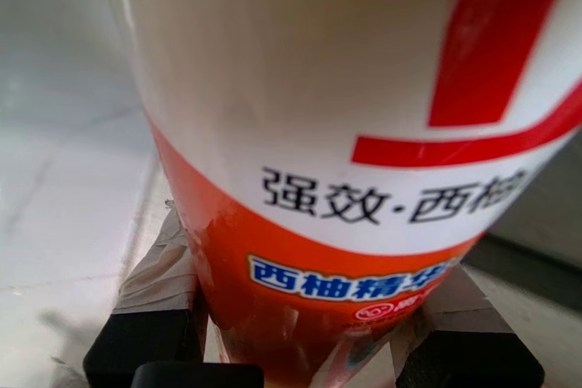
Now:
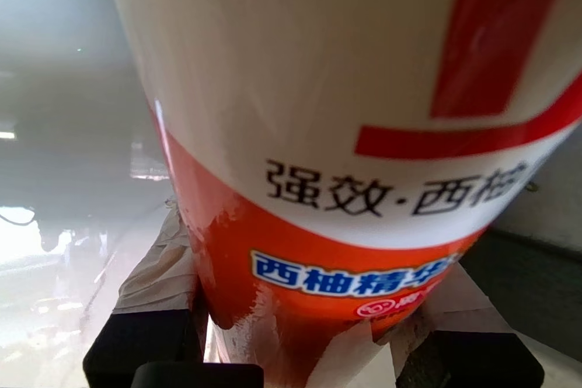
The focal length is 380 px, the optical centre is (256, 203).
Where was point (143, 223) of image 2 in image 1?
[74, 142]
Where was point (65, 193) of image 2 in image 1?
[2, 95]
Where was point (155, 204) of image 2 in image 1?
[89, 126]
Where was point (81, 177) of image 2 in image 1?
[21, 83]
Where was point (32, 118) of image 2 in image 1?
out of view
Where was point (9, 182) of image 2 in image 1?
out of view
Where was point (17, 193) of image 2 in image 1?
out of view
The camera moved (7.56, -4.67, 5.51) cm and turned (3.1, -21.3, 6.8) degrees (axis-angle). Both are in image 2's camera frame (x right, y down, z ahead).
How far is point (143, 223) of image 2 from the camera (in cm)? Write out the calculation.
Match in image 1: (74, 142)
Lens distortion: small
Corrected for the turn = (74, 142) rotated by (-3.1, 21.3, -6.8) degrees = (224, 180)
Disparity in x = 224 - 143 = 81 px
Pixels from centre = 224 - 256 = -32 px
Depth = (focal length * move right - pixels from centre * move ahead) / disparity = (380 * 7.56 - (-32) * 5.51) / 81 = (2872.8 - (-176.32)) / 81 = 3049.12 / 81 = 37.6 cm
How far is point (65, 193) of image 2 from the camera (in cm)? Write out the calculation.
Match in image 1: (2, 95)
Lens distortion: small
Corrected for the turn = (2, 95) rotated by (-3.1, 21.3, -6.8) degrees = (166, 150)
Disparity in x = 166 - 65 = 101 px
Pixels from centre = 166 - 256 = -90 px
Depth = (focal length * move right - pixels from centre * move ahead) / disparity = (380 * 7.56 - (-90) * 5.51) / 101 = (2872.8 - (-495.9)) / 101 = 3368.7 / 101 = 33.4 cm
